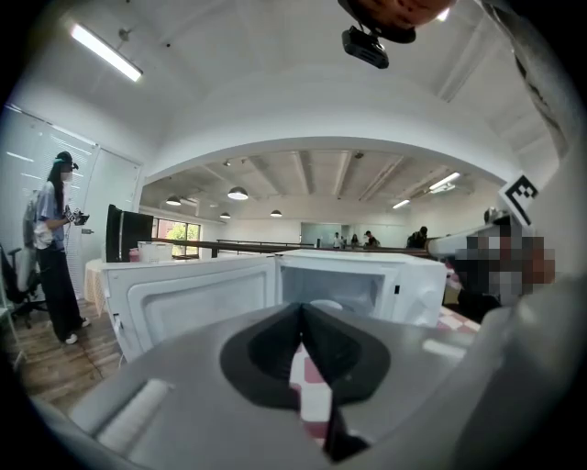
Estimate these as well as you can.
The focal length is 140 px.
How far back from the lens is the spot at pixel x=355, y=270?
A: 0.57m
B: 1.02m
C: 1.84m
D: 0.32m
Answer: D
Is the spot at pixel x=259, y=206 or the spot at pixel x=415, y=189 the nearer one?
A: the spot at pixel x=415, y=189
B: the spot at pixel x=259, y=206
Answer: A
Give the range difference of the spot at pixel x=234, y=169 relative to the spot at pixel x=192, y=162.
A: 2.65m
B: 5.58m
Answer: A
